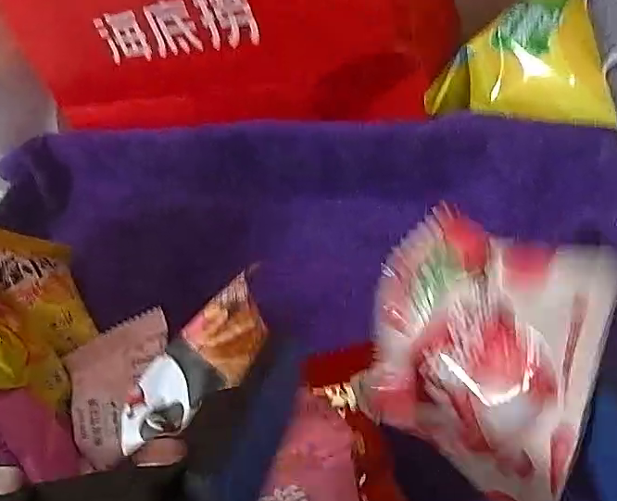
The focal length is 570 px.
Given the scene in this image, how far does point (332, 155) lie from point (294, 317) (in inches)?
2.88

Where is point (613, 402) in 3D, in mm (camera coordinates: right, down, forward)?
(50, 27, 85)

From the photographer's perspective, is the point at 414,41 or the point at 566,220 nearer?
the point at 566,220

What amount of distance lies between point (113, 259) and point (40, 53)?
12.4 cm

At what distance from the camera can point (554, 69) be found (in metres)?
0.211

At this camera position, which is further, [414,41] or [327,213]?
[327,213]

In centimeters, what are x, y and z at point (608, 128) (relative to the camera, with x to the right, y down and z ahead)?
(11.3, -4.6, 19.3)

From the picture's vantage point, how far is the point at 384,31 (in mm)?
220

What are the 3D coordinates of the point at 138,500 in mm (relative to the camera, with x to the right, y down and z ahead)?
(-26, 36, 76)

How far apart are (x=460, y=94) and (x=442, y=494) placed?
0.167 meters

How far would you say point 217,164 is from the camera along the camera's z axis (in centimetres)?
28.0

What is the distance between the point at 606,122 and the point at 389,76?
9.5cm

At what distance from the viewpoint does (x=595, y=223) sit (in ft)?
0.583

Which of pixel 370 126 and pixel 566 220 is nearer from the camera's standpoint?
pixel 566 220

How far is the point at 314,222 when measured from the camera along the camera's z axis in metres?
0.256

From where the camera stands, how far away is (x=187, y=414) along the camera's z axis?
0.139 meters

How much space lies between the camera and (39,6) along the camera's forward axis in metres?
0.257

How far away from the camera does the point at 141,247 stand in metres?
0.288

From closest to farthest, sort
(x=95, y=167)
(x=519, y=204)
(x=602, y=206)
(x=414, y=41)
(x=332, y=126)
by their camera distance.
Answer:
1. (x=602, y=206)
2. (x=519, y=204)
3. (x=414, y=41)
4. (x=332, y=126)
5. (x=95, y=167)

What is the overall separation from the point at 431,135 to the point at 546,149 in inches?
1.91

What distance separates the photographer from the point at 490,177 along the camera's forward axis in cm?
21.6

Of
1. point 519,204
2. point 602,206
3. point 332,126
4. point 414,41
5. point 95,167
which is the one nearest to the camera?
point 602,206
